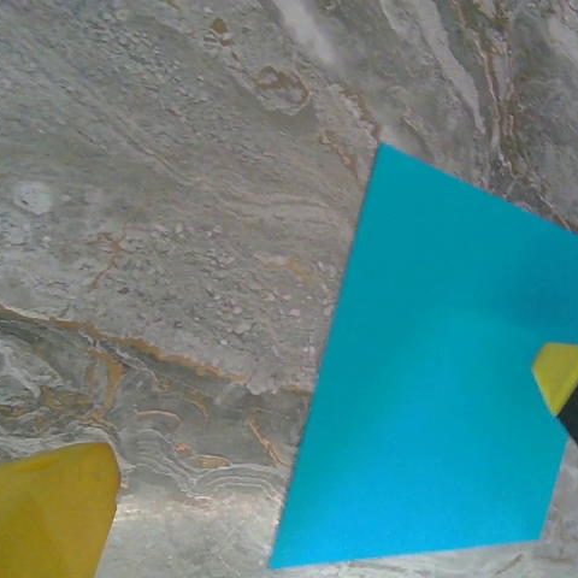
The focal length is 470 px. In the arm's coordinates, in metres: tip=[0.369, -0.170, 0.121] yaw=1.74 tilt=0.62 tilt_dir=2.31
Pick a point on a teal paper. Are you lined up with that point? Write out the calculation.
Teal paper: at (432, 444)
Spot straight below the gripper: (212, 350)
Error right in the image ≈ 0.112 m
Error up in the image ≈ -0.067 m
Image right, in the arm's axes = (cos(yaw), sin(yaw)) = (cos(1.74), sin(1.74)) = (-0.168, 0.986)
Image up, in the arm's axes = (-sin(yaw), cos(yaw)) = (-0.986, -0.168)
Move = error right × image right + error up × image up = 0.112 × (-0.168, 0.986) + (-0.067) × (-0.986, -0.168) = (0.047, 0.122) m
Goal = tip + move = (0.369, -0.170) + (0.047, 0.122) = (0.416, -0.048) m
Distance to move = √(0.047² + 0.122²) = 0.131 m
Lined up (within 0.02 m)? 0.131 ≥ 0.02, so no
